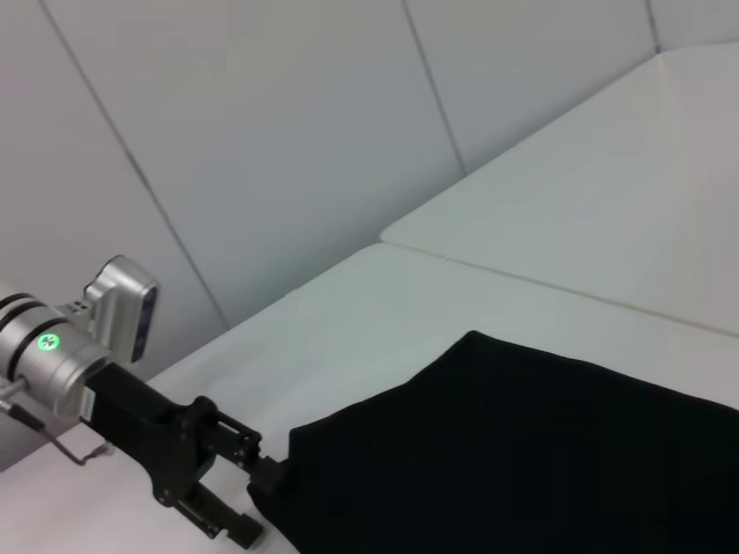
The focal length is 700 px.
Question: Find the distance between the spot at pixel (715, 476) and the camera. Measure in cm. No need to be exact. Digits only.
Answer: 38

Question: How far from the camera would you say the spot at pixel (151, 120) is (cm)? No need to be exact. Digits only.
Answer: 79

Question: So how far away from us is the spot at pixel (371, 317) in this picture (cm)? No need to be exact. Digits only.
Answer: 70

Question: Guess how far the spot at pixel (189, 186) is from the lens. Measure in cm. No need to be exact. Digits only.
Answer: 83

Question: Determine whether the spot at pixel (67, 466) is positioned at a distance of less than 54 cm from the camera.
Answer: no

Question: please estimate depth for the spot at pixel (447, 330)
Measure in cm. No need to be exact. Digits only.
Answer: 63

